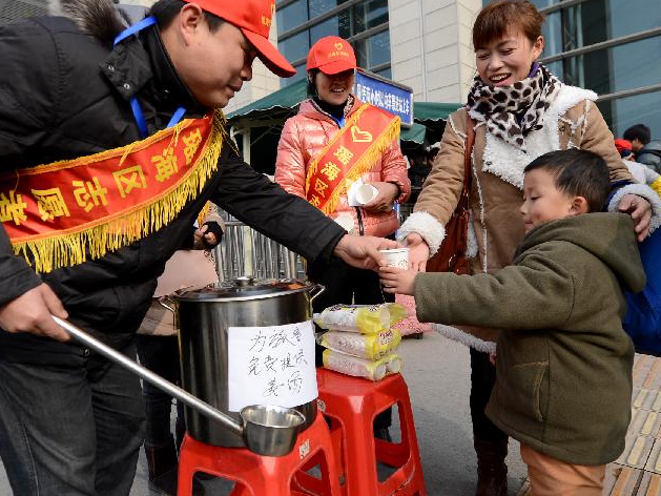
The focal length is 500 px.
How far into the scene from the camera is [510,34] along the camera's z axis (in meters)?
1.88

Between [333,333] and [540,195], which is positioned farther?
[333,333]

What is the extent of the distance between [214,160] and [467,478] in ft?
6.28

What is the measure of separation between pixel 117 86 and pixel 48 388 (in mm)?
795

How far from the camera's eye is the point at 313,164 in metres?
2.71

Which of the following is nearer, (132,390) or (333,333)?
(132,390)

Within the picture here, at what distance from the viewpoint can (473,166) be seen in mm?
2154

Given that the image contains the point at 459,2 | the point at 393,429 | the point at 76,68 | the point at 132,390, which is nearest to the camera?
the point at 76,68

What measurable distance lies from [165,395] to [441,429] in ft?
5.17

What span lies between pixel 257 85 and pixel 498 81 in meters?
8.48

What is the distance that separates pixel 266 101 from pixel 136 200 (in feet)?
16.7

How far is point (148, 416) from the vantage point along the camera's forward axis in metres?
2.38

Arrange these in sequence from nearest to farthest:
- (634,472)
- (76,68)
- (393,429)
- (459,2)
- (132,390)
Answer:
(76,68)
(132,390)
(634,472)
(393,429)
(459,2)

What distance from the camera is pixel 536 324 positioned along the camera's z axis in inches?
61.3

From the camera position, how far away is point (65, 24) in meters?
1.17

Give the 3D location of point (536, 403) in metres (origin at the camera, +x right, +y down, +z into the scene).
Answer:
(0.63, 0.48, 1.65)

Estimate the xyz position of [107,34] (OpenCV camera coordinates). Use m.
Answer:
(-0.59, -0.56, 1.25)

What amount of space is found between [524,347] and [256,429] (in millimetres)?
913

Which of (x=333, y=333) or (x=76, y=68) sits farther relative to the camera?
(x=333, y=333)

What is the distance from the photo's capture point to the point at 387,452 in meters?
2.48

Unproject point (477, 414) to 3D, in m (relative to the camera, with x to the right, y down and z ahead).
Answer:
(0.61, 0.70, 2.20)

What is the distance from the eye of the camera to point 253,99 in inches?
383

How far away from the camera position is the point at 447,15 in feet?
24.6
